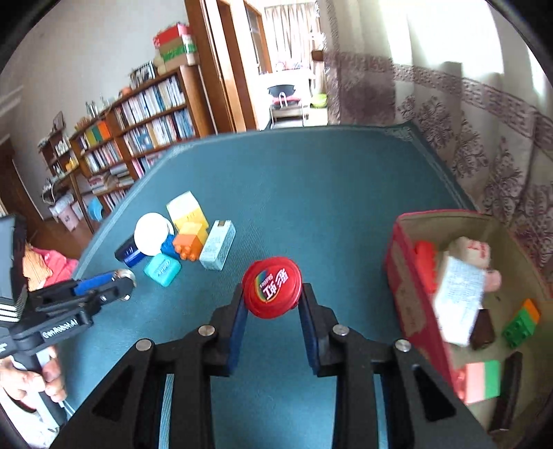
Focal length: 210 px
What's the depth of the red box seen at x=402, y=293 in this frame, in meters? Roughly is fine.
0.15 m.
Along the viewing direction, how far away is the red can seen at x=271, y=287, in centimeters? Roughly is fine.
10 cm.
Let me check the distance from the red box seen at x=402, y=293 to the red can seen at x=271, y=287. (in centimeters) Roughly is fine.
12 cm.
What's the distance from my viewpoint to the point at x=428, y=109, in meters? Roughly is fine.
0.34 m.
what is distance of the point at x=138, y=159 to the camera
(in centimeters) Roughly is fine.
145 cm.
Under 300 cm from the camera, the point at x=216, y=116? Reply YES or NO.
YES.
